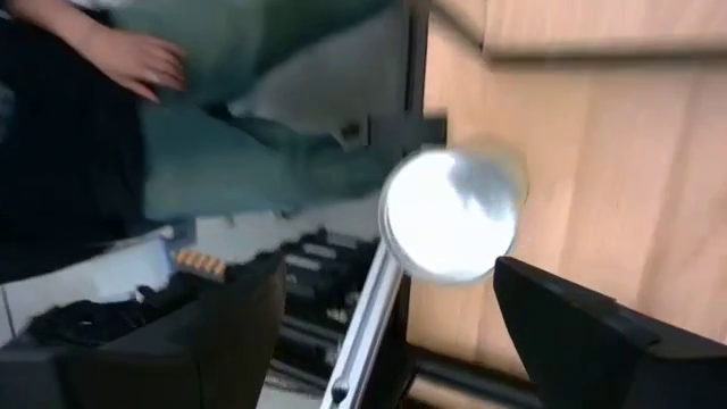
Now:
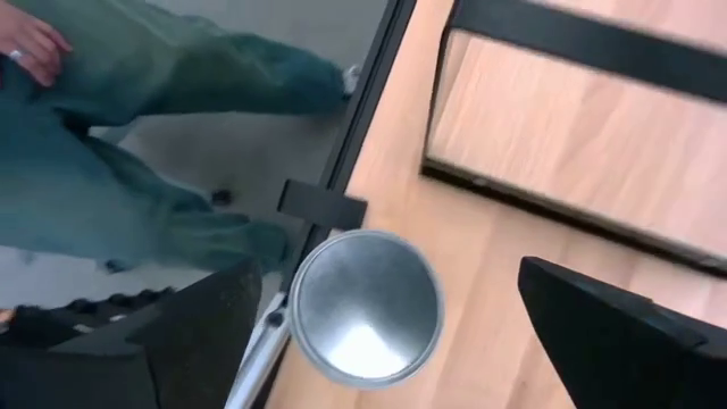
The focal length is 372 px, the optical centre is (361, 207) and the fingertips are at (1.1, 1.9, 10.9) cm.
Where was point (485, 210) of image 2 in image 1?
[577, 77]
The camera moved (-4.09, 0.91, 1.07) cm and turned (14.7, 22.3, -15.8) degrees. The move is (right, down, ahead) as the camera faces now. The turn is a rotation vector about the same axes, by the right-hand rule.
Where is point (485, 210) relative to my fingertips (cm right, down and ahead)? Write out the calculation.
In image 1: (577, 77)
Lens distortion: small
With the camera's turn undone = (577, 77) rotated by (-14.7, -22.3, 15.8) degrees = (419, 222)
Disparity in x = 419 − 485 = -66 px
Pixels from centre = 419 − 361 = 58 px
Depth = (focal length × move right − pixels from centre × move ahead) / disparity = (372 × (-4.09) − 58 × 1.07) / (-66) = (-1521.48 − 62.06) / (-66) = -1583.54 / (-66) = 24.0 cm
Right of the camera = (x − centre x) × depth / focal length = (485 − 361) × 24.0 / 372 = 8.0 cm
Down from the camera = (y − centre y) × depth / focal length = (210 − 207) × 24.0 / 372 = 0.2 cm
From the fingertips = (right, down, depth) − fingertips = (8.0, 0.2, 24.0) − (1.1, 1.9, 10.9) = (6.9, -1.7, 13.1) cm
Between the fingers? no
